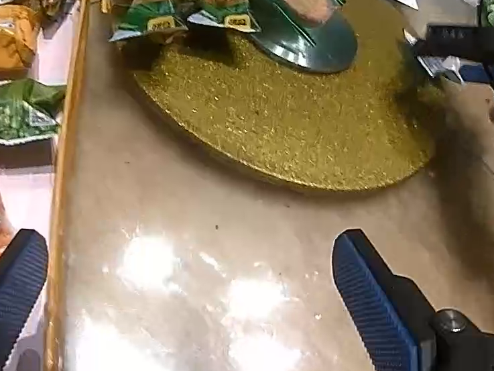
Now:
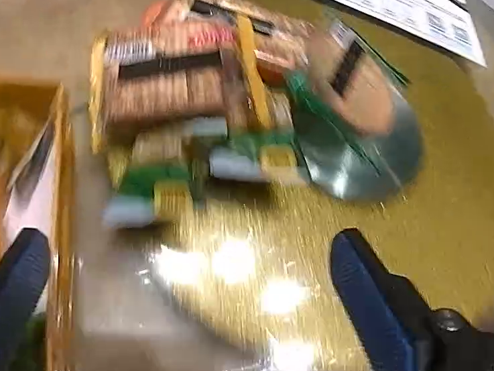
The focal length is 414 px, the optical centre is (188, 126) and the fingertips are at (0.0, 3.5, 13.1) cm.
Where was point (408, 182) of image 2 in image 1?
[343, 63]
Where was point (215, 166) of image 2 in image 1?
[191, 19]
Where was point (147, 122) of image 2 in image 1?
out of view
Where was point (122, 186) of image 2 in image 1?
[124, 22]
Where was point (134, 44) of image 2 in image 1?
out of view
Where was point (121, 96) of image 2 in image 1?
out of view
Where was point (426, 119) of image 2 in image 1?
[358, 25]
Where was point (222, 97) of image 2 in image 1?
out of view
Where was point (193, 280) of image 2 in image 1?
[172, 92]
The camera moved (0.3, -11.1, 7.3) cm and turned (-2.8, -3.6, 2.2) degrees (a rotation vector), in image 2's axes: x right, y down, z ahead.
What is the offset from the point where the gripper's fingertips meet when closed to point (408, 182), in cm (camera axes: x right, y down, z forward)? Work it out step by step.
In image 1: (343, 63)
Lens distortion: too large to triangulate
Estimated depth ≈ 24.5 cm
Right of the camera ≈ 14.6 cm
Down from the camera ≈ 3.7 cm
From the fingertips = (right, down, depth) - fingertips = (14.6, 3.7, 24.5) - (0.0, 3.5, 13.1) = (14.6, 0.2, 11.4) cm
Would closing now pinch that exact spot? no
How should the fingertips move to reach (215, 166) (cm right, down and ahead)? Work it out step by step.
In image 1: (191, 19)
Lens distortion: small
With the camera's turn undone = (191, 19) rotated by (2.8, 3.6, -2.2) degrees = (213, -4)
Shift in y = -4 - 166 = -170 px
Pixels from centre = -4 - 126 = -130 px
Depth = (focal length × move down - pixels from centre × move ahead) / shift = (414 × (-11.1) - (-130) × 7.3) / (-170) = (-4595.4 - (-949)) / (-170) = -3646.4 / (-170) = 21.4 cm
Right of the camera = (x - centre x) × depth / focal length = (215 - 188) × 21.4 / 414 = 1.4 cm
Down from the camera = (y - centre y) × depth / focal length = (166 - 126) × 21.4 / 414 = 2.1 cm
From the fingertips = (right, down, depth) - fingertips = (1.4, 2.1, 21.4) - (0.0, 3.5, 13.1) = (1.4, -1.4, 8.3) cm
Would closing now pinch that exact spot? no
